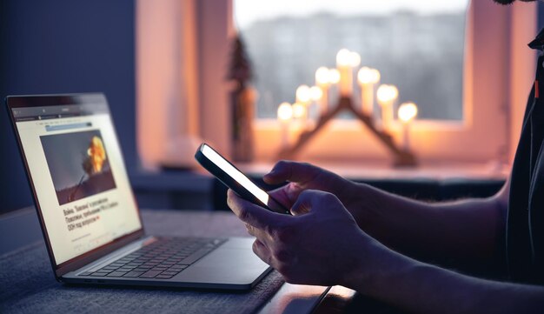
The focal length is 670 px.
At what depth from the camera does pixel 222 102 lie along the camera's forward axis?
2.31 metres

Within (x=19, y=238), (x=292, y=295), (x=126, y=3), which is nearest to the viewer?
(x=292, y=295)

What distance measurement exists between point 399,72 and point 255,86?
1.61 ft

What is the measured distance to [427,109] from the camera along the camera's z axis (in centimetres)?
220

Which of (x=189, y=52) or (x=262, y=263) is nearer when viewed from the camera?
(x=262, y=263)

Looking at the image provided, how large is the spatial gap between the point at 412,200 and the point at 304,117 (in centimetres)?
109

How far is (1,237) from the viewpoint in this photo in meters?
1.02

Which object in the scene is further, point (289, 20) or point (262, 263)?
point (289, 20)

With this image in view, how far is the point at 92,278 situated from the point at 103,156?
27 cm

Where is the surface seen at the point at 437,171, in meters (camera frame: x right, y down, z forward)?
(0.48, 0.04, 1.92)

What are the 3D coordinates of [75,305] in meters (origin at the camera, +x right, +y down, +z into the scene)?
(-0.22, 0.16, 0.74)

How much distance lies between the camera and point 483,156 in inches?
83.7

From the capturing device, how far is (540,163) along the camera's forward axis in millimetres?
859

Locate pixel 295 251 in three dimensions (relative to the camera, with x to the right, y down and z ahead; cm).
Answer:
(3, 11, 76)

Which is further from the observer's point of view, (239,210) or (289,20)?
(289,20)

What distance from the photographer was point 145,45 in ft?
6.61

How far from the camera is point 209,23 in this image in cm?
227

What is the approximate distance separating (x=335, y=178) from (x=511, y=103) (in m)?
1.20

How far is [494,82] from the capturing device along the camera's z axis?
2.09 metres

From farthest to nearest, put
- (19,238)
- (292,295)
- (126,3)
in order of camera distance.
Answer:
(126,3) > (19,238) > (292,295)

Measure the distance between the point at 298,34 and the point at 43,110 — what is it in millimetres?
1468

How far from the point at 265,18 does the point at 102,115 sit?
129cm

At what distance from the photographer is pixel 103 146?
1.05 meters
